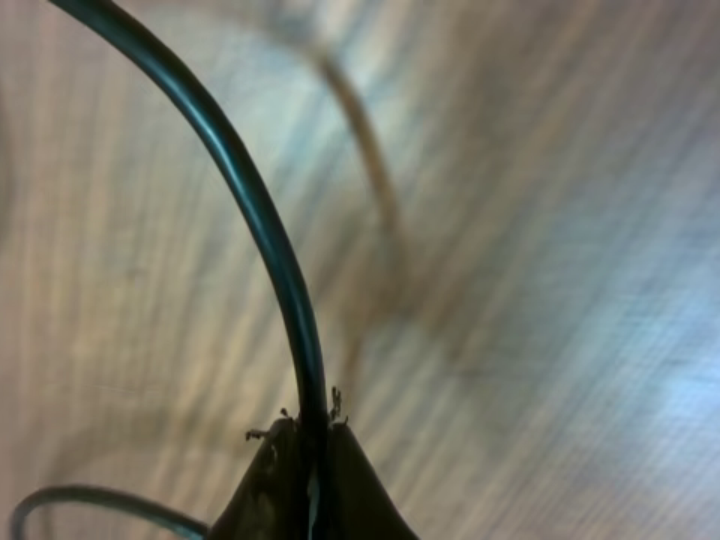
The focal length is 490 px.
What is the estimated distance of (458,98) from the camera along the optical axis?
110 mm

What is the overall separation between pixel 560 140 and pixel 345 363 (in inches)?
3.08

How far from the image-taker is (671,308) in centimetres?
12.0

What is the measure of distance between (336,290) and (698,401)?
9.4 centimetres

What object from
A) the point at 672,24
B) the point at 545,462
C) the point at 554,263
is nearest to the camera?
the point at 672,24

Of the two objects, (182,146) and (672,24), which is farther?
(182,146)

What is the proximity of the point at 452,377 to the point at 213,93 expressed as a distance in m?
0.096

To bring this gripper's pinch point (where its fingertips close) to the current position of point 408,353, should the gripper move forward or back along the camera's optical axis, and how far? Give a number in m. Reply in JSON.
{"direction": "forward", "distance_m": 0.040}

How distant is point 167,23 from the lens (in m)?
0.112

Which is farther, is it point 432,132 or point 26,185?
point 26,185

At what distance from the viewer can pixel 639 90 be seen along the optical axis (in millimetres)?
104

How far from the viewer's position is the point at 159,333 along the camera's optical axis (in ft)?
0.473

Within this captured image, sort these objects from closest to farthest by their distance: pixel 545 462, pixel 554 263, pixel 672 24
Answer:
pixel 672 24, pixel 554 263, pixel 545 462

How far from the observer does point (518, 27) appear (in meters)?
0.103

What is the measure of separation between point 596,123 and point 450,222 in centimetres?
3.7

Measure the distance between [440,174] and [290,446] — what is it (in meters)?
0.070

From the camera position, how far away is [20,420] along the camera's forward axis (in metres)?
0.168

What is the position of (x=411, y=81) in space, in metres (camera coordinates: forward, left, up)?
(0.110, -0.011, 0.042)

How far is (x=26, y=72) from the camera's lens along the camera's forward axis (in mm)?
121

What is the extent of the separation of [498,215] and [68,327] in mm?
134

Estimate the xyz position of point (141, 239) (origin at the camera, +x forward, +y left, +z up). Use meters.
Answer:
(0.134, 0.062, 0.009)

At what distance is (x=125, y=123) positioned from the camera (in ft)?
0.401

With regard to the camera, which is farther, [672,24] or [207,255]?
[207,255]

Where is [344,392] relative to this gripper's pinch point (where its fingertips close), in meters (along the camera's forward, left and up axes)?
(0.047, -0.003, -0.001)

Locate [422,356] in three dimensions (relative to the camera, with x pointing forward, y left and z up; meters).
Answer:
(0.134, -0.017, -0.023)

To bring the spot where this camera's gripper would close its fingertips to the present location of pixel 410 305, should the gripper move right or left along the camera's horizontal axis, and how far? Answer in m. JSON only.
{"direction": "right", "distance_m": 0.020}

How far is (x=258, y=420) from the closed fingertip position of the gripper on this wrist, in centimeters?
6.2
